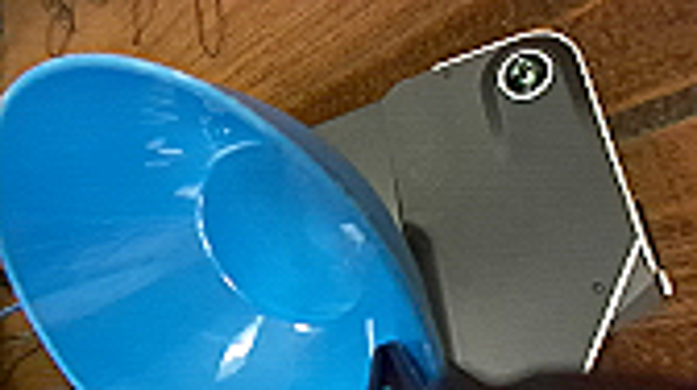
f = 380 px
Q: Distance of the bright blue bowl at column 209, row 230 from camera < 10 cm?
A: no
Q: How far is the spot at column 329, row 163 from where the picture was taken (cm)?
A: ~10.3 cm
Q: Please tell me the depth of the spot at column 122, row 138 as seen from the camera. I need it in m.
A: ~0.150 m
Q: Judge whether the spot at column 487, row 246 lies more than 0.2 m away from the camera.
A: yes
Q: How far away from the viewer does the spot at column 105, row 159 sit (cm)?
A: ~15.6 cm
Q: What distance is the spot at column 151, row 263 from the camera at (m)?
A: ~0.179 m
